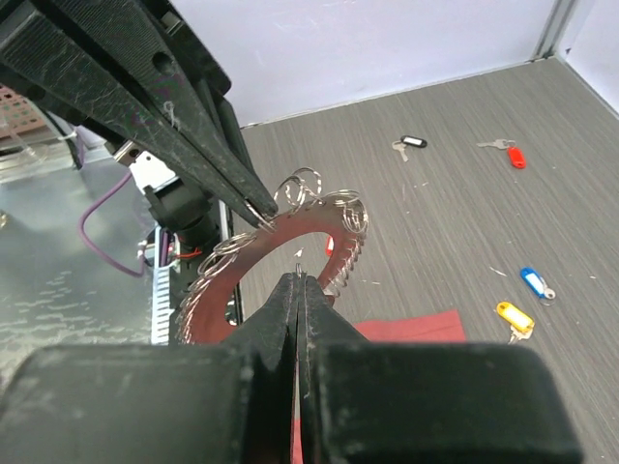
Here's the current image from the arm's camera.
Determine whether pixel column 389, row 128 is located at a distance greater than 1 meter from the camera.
no

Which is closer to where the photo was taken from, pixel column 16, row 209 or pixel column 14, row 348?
pixel column 14, row 348

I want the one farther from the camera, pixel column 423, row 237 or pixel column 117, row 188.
pixel column 117, row 188

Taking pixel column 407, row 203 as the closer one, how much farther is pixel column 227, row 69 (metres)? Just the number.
0.109

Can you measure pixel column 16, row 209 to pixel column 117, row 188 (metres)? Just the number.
0.218

